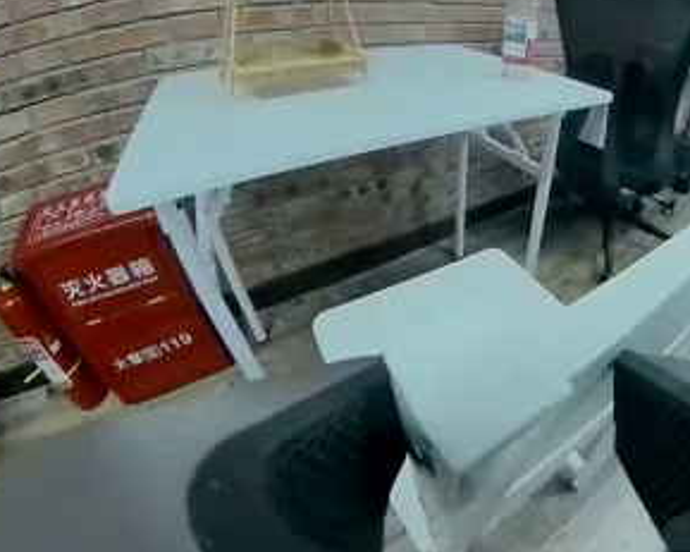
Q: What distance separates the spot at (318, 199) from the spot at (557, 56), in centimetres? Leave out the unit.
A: 104.8
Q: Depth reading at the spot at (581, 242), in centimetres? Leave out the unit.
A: 122.4
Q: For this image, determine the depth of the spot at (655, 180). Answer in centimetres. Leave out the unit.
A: 79.0
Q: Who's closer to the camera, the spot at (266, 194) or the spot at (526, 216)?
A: spot at (266, 194)
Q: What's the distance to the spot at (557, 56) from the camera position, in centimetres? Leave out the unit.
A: 104.1
